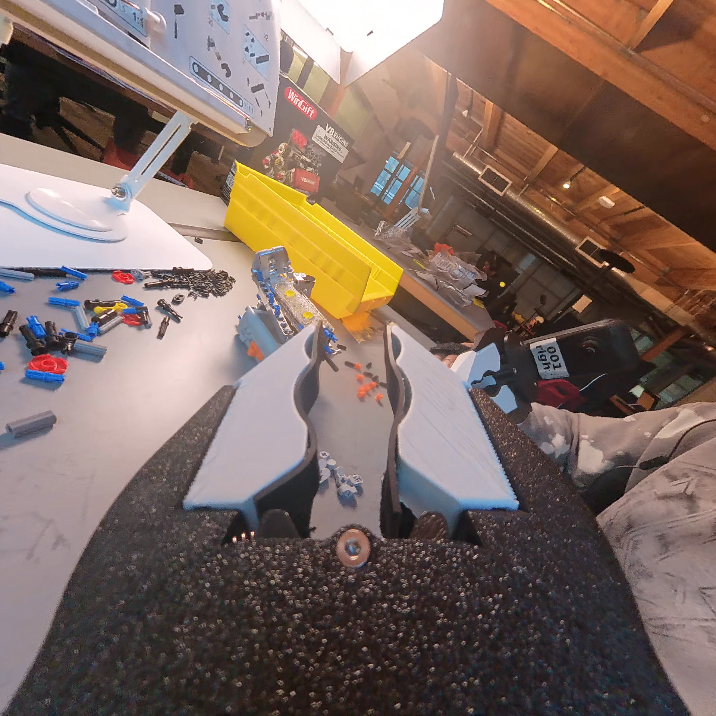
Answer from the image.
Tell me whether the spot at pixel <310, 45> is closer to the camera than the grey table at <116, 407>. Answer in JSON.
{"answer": false}
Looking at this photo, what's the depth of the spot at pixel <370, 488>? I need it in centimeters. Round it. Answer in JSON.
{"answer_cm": 25}
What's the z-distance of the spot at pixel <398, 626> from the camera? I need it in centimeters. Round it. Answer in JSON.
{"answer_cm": 4}
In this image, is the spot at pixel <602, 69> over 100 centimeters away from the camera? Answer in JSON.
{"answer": true}
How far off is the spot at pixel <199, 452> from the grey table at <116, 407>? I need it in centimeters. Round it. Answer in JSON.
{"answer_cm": 15}
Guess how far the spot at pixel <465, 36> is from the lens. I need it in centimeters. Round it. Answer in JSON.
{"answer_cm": 314}
